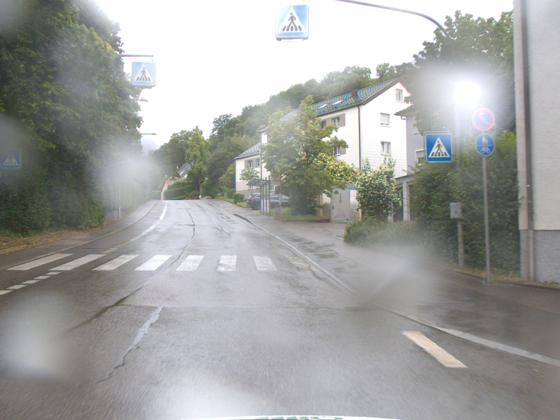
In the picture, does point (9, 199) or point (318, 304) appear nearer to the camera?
point (318, 304)

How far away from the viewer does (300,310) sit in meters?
8.50

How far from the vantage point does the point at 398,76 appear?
1256 centimetres

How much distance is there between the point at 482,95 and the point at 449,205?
23768 mm

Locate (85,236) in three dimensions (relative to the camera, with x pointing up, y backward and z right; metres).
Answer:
(-1.07, -23.69, -8.21)

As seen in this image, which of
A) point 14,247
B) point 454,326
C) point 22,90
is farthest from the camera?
point 14,247

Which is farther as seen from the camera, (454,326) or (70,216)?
(70,216)

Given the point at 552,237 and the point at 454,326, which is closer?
the point at 454,326

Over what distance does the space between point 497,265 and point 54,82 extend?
14523 millimetres

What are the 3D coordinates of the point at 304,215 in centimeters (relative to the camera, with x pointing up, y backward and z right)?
(-34, -3962, 170)

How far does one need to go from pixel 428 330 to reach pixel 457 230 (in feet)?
20.3

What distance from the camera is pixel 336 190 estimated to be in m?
40.8

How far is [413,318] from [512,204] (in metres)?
4.57

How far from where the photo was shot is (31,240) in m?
19.5

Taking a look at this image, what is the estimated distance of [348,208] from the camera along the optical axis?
1689 inches

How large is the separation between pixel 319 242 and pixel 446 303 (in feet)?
42.6

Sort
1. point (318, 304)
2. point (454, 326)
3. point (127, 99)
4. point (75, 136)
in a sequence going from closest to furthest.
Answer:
1. point (454, 326)
2. point (318, 304)
3. point (75, 136)
4. point (127, 99)

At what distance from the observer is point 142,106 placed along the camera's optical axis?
42.0m

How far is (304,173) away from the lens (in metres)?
39.2

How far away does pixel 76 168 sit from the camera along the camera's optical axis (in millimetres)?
25439

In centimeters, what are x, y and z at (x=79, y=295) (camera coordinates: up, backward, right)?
(-142, -974, -348)

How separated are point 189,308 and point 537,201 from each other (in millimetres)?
6777

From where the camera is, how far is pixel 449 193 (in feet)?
42.7
